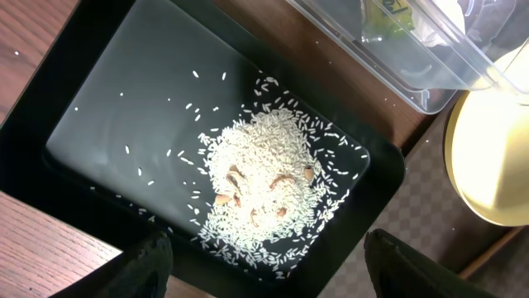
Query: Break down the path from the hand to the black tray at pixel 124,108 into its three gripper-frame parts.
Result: left by 4.5 inches / up by 0.3 inches / forward by 5.5 inches
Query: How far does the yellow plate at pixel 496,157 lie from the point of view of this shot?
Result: 11.1 inches
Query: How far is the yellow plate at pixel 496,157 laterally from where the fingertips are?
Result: right by 9.6 inches
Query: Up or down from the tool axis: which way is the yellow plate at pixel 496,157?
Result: down
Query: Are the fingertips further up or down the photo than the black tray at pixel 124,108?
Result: down
